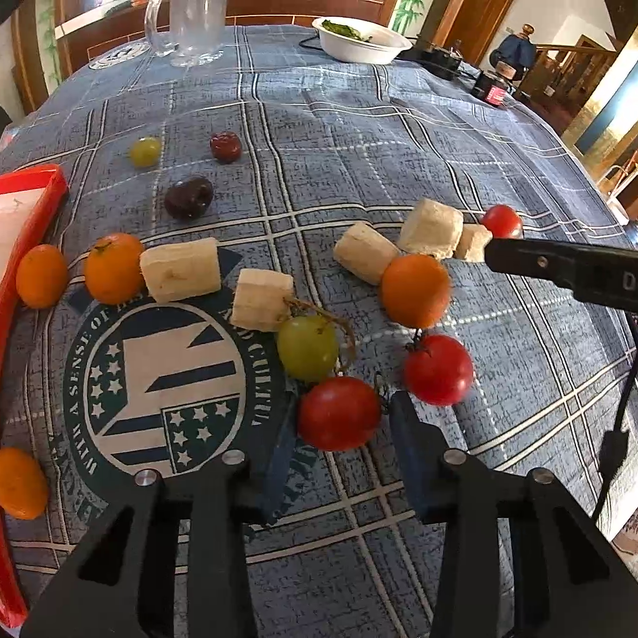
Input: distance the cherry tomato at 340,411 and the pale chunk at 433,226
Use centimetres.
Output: It comes to 11.0 centimetres.
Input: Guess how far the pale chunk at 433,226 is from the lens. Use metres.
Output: 0.156 metres from the camera.
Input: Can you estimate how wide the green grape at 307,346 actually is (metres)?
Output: Around 0.024 metres across.
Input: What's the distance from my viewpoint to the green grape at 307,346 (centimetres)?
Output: It's about 11.6 centimetres away.
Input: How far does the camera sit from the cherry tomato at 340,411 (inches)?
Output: 4.2 inches.
